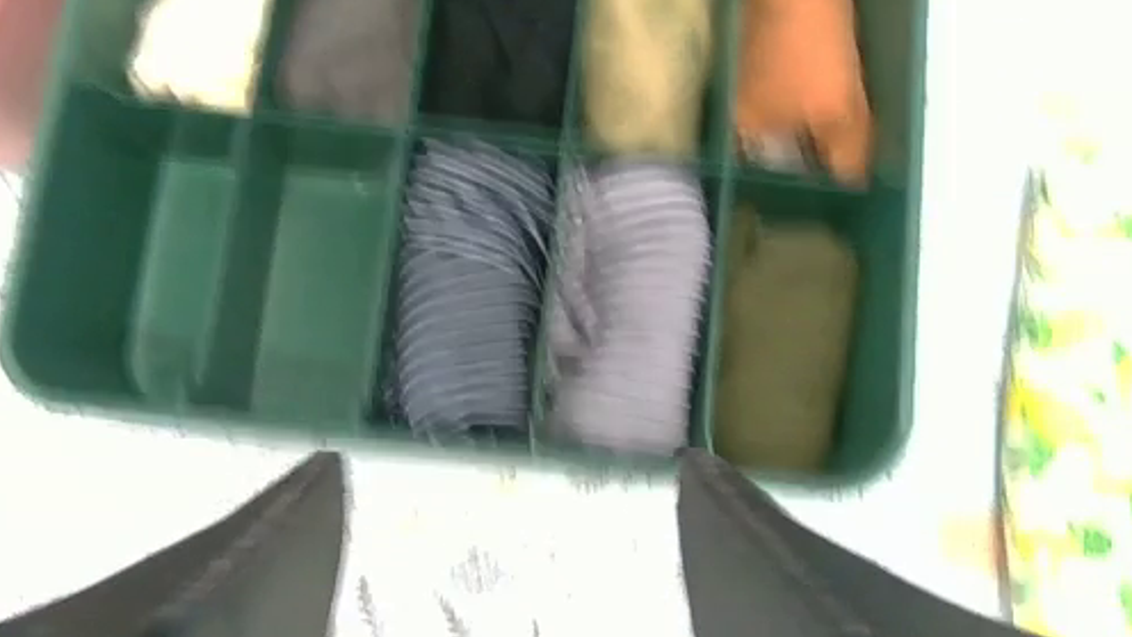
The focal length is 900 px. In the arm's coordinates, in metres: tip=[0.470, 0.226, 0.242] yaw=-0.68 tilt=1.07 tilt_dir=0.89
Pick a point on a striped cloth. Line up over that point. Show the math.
Striped cloth: at (480, 204)
Where the gripper would land: (516, 512)
Gap right in the image ≈ -0.014 m
Gap up in the image ≈ 0.110 m
Image right, in the arm's axes = (cos(yaw), sin(yaw)) = (cos(-0.68), sin(-0.68)) = (0.778, -0.629)
Image up, in the arm's axes = (-sin(yaw), cos(yaw)) = (0.629, 0.778)
Move = gap right * image right + gap up * image up = -0.014 * (0.778, -0.629) + 0.110 * (0.629, 0.778) = (0.058, 0.094) m
Goal = tip + move = (0.470, 0.226) + (0.058, 0.094) = (0.528, 0.320) m
Distance to move = sqrt(0.058^2 + 0.094^2) = 0.110 m
Lined up already (within 0.02 m)? 0.110 >= 0.02, so no
